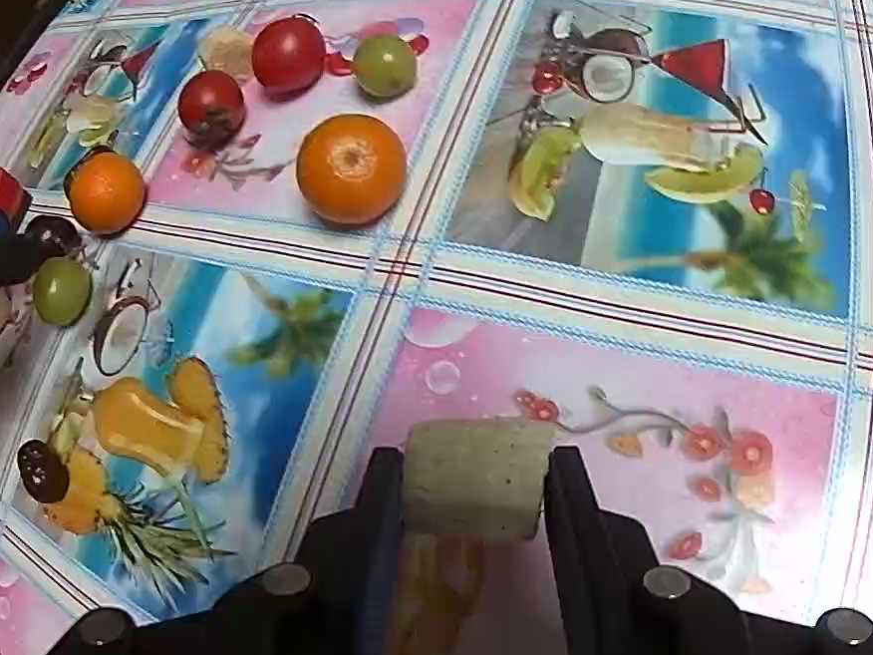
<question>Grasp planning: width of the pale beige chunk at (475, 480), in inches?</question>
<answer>1 inch</answer>
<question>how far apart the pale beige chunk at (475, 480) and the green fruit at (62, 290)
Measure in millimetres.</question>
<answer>193 millimetres</answer>
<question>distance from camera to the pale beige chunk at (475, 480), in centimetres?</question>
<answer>11 centimetres</answer>
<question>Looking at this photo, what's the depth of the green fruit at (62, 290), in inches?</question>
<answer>8 inches</answer>
